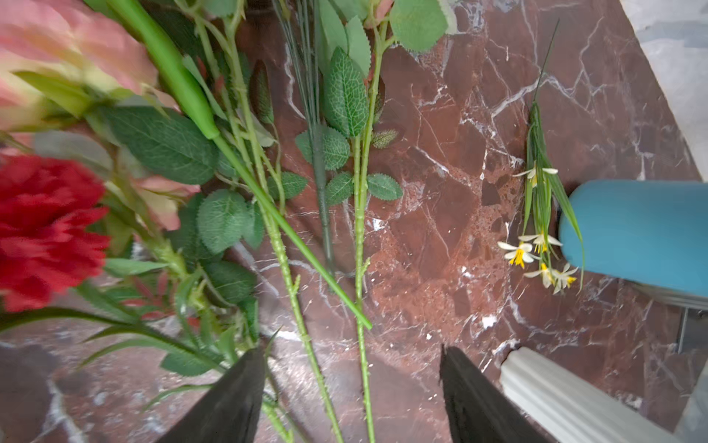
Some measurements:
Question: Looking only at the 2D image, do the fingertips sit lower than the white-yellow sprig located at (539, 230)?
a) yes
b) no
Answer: a

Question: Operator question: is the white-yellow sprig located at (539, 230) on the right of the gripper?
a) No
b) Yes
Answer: b

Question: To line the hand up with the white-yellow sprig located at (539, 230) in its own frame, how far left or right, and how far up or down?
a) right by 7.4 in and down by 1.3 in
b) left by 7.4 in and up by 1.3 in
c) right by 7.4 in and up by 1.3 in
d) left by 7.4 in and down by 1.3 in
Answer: a

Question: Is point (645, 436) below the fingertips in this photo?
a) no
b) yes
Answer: b

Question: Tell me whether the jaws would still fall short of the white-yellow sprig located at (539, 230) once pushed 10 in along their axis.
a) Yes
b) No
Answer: b

